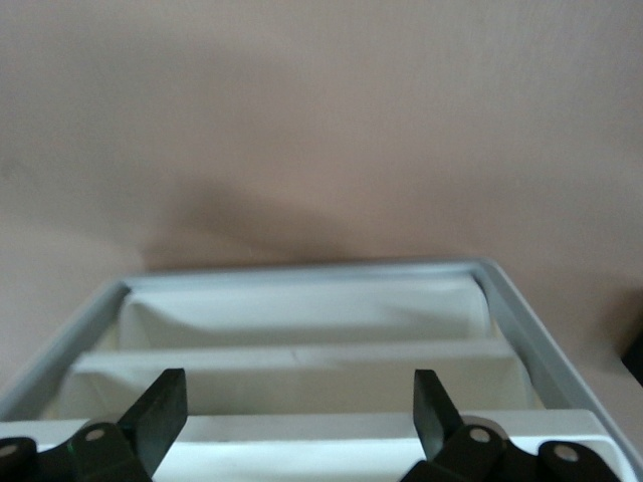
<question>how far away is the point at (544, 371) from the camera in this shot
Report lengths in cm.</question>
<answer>roughly 19.0 cm</answer>
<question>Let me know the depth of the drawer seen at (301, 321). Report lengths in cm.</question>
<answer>roughly 29.6 cm</answer>
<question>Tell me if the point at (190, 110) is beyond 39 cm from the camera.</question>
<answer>no</answer>
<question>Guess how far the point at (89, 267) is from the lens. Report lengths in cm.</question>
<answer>roughly 30.9 cm</answer>
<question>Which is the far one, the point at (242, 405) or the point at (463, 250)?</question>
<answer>the point at (463, 250)</answer>
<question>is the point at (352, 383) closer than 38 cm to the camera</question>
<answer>yes</answer>
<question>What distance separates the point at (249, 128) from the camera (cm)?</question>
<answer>roughly 25.0 cm</answer>
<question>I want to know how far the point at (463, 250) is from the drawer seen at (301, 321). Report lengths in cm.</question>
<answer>roughly 13.1 cm</answer>
